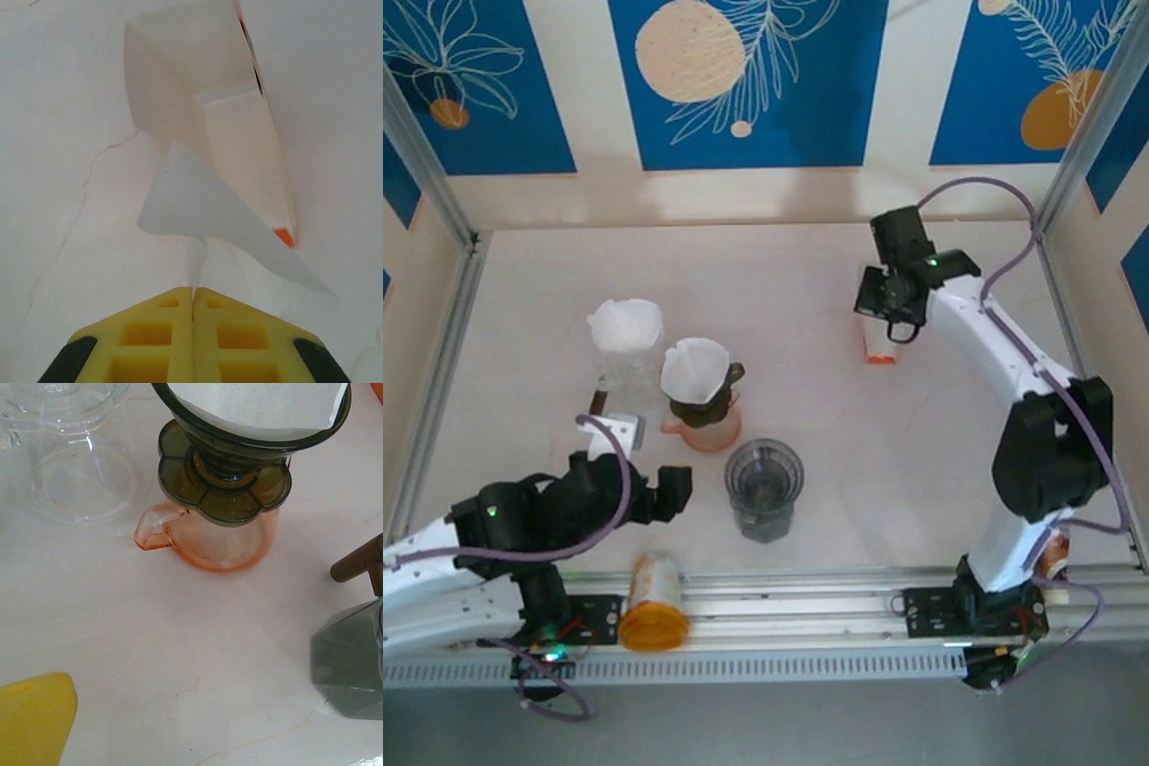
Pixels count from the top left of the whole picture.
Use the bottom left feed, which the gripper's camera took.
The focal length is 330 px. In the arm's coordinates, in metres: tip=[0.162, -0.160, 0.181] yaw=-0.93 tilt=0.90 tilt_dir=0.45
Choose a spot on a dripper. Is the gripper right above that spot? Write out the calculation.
Dripper: pixel (223, 443)
Going straight down, the gripper lands at: (186, 705)
Gap right in the picture ≈ -0.002 m
Gap up in the picture ≈ 0.103 m
Picture right, in the arm's axes = (cos(yaw), sin(yaw)) = (cos(-0.93), sin(-0.93)) = (0.598, -0.802)
Picture up, in the arm's axes = (-sin(yaw), cos(yaw)) = (0.802, 0.598)
Move = gap right * picture right + gap up * picture up = -0.002 * (0.598, -0.802) + 0.103 * (0.802, 0.598) = (0.081, 0.063) m
Target = tip + move = (0.162, -0.160) + (0.081, 0.063) = (0.243, -0.097) m
Length of the move = sqrt(0.081^2 + 0.063^2) = 0.103 m
Lined up (within 0.02 m)? 0.103 >= 0.02, so no
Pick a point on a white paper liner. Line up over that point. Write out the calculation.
White paper liner: pixel (256, 394)
Going straight down, the gripper lands at: (186, 705)
Gap right in the picture ≈ 0.023 m
Gap up in the picture ≈ 0.170 m
Picture right, in the arm's axes = (cos(yaw), sin(yaw)) = (cos(-0.93), sin(-0.93)) = (0.598, -0.802)
Picture up, in the arm's axes = (-sin(yaw), cos(yaw)) = (0.802, 0.598)
Move = gap right * picture right + gap up * picture up = 0.023 * (0.598, -0.802) + 0.170 * (0.802, 0.598) = (0.150, 0.083) m
Target = tip + move = (0.162, -0.160) + (0.150, 0.083) = (0.312, -0.077) m
Length of the move = sqrt(0.150^2 + 0.083^2) = 0.171 m
Already lined up (within 0.02 m)? 0.171 >= 0.02, so no
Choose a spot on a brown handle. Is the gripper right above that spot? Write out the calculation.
Brown handle: pixel (366, 558)
Going straight down, the gripper lands at: (186, 705)
Gap right in the picture ≈ 0.122 m
Gap up in the picture ≈ 0.098 m
Picture right, in the arm's axes = (cos(yaw), sin(yaw)) = (cos(-0.93), sin(-0.93)) = (0.598, -0.802)
Picture up, in the arm's axes = (-sin(yaw), cos(yaw)) = (0.802, 0.598)
Move = gap right * picture right + gap up * picture up = 0.122 * (0.598, -0.802) + 0.098 * (0.802, 0.598) = (0.152, -0.039) m
Target = tip + move = (0.162, -0.160) + (0.152, -0.039) = (0.314, -0.199) m
Length of the move = sqrt(0.152^2 + (-0.039)^2) = 0.157 m
Lined up (within 0.02 m)? 0.157 >= 0.02, so no
